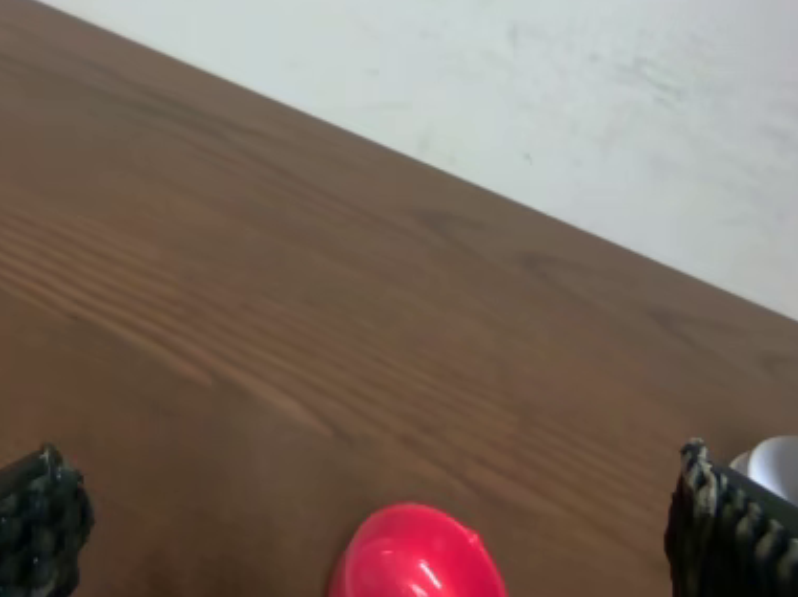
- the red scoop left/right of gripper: Right.
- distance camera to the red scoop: 0.26 metres.
